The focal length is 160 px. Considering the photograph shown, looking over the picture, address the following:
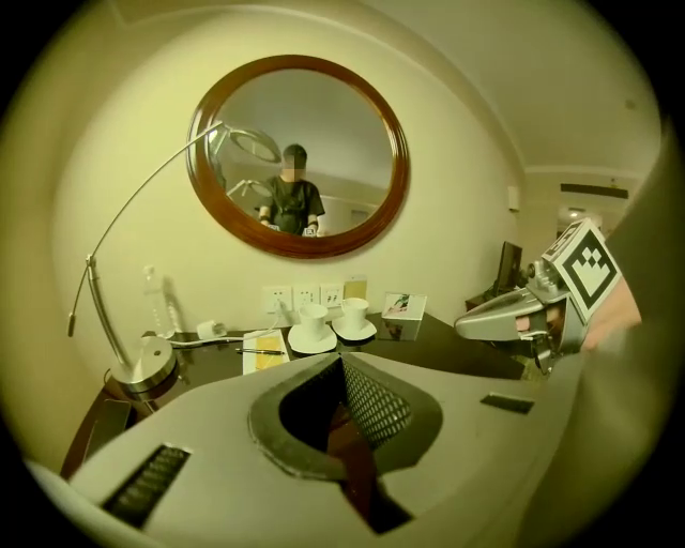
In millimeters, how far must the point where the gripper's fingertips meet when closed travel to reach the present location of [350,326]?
428

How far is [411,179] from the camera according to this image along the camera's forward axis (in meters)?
0.630

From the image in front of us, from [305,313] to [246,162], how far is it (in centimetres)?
47.2

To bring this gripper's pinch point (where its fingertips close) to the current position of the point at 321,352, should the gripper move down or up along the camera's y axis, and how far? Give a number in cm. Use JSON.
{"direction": "down", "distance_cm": 17.3}

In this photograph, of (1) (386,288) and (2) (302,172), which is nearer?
(2) (302,172)

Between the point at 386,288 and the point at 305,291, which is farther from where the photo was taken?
the point at 386,288

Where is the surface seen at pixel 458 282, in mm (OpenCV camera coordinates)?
(800, 84, 940)

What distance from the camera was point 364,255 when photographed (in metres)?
0.607

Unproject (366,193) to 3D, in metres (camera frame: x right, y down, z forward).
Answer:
(0.099, -0.277, 0.550)

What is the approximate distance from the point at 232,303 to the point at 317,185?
45.9 centimetres

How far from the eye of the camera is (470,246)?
93.9cm

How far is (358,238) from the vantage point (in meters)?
0.556

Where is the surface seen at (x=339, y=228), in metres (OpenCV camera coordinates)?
(0.002, -0.138, 0.533)

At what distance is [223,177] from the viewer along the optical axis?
14.07 inches

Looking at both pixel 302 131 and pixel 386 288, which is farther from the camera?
pixel 386 288

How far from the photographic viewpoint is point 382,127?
52.3cm

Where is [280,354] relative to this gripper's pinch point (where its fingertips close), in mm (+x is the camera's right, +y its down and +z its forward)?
(-163, 174, 279)

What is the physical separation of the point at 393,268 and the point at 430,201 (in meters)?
0.393

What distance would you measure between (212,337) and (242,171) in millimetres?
484

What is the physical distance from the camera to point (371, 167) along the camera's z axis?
0.541 m

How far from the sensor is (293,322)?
21.23 inches

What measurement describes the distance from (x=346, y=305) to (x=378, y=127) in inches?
27.48

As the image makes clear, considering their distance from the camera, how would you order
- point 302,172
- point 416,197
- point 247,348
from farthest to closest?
point 416,197 > point 302,172 > point 247,348

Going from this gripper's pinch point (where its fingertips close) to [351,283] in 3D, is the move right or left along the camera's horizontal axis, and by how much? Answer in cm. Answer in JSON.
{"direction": "right", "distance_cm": 3.9}

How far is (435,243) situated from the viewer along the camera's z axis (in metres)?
0.763

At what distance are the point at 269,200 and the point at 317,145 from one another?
9.65 inches

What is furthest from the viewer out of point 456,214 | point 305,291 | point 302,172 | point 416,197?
point 456,214
